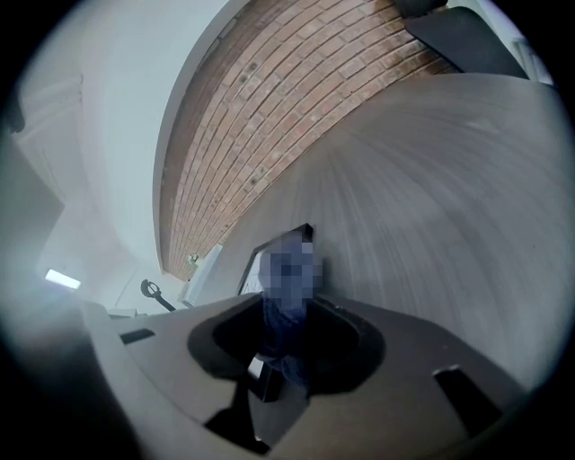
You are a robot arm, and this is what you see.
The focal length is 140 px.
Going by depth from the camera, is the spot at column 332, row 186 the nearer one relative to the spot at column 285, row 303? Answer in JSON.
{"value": false}

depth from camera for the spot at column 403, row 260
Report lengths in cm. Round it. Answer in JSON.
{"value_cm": 8}

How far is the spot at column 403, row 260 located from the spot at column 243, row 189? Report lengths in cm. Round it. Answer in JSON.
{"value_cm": 86}

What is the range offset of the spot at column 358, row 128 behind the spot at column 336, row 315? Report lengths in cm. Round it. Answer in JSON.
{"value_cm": 22}

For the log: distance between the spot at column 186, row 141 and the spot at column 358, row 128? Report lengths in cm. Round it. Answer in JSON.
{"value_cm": 89}

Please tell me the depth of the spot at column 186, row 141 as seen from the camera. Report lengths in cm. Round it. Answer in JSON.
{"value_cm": 62}

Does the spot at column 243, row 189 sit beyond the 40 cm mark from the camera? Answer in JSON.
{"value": true}

